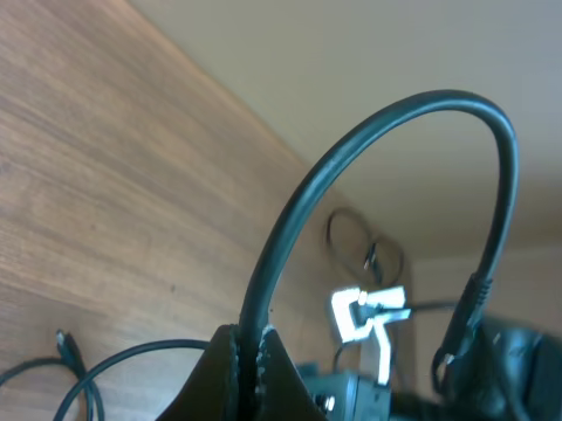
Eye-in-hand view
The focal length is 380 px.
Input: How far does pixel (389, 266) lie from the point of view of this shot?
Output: 0.929 m
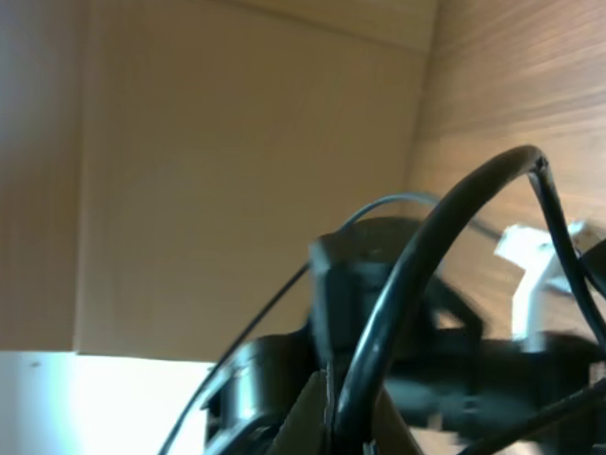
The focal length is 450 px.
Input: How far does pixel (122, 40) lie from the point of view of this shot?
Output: 0.801 m
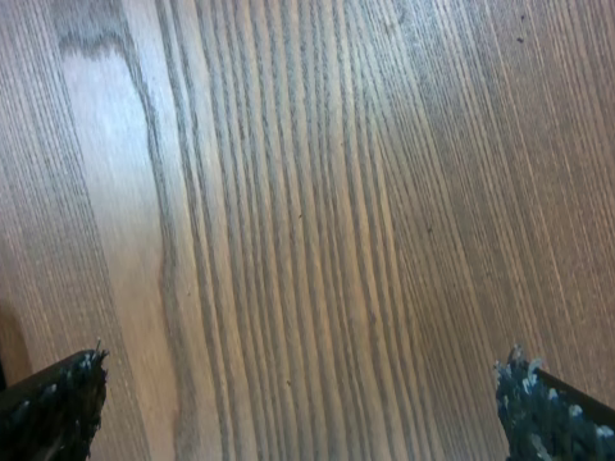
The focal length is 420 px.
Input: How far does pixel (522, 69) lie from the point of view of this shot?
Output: 0.176 m
